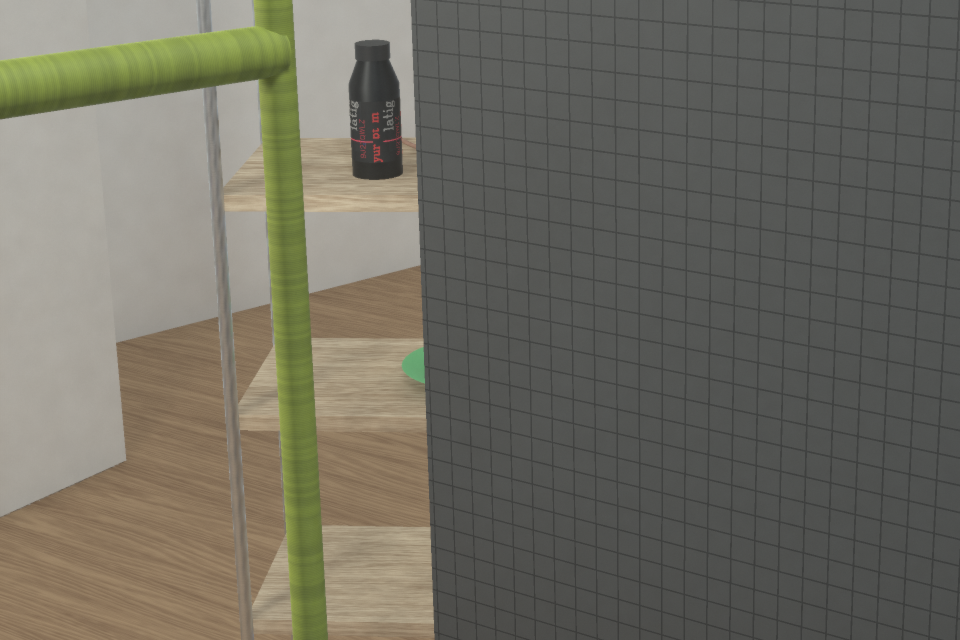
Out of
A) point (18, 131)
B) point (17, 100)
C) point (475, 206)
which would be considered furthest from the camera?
point (18, 131)

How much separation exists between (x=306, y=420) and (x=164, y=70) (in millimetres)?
107

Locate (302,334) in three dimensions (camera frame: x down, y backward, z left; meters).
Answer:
(0.004, -0.532, 0.047)

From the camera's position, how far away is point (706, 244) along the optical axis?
761 mm

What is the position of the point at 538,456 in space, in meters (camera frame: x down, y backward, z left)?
(0.056, -0.838, -0.024)

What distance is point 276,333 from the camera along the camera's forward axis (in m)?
0.533

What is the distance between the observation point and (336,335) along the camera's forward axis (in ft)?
12.619

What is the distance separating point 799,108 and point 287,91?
26.7 centimetres

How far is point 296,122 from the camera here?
1.691ft

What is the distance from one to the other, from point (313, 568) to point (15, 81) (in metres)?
0.165

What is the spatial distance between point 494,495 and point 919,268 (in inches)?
8.97

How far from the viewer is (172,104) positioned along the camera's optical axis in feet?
12.462

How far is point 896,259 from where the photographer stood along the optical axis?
0.716 meters

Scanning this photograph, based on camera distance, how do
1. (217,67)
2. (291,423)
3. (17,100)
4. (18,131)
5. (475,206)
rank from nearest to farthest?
(17,100) < (217,67) < (291,423) < (475,206) < (18,131)

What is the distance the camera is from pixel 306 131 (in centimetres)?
400.7

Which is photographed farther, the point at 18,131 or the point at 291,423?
the point at 18,131

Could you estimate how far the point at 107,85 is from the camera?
1.554 feet

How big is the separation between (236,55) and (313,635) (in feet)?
0.540

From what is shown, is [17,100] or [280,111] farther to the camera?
[280,111]

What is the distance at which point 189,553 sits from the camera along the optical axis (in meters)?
2.930

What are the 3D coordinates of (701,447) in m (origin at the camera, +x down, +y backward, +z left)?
(0.050, -0.788, -0.086)

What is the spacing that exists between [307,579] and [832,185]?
27.0 centimetres

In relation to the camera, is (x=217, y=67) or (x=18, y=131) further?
(x=18, y=131)
